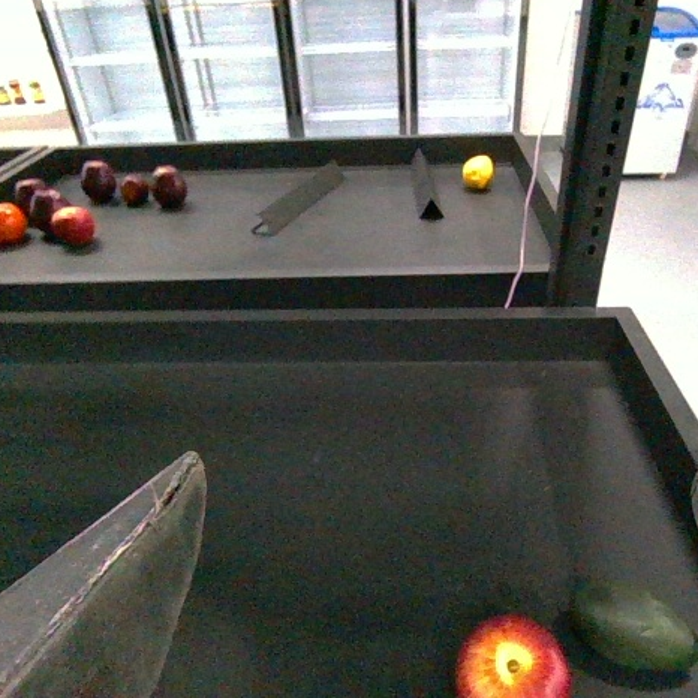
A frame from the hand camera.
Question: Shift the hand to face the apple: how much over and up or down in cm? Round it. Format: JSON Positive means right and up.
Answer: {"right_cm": 7, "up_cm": -32}

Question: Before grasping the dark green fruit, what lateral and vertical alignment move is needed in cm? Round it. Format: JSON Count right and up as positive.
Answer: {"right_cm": 17, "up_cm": -34}

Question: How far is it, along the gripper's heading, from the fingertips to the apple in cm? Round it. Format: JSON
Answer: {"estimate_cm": 17}

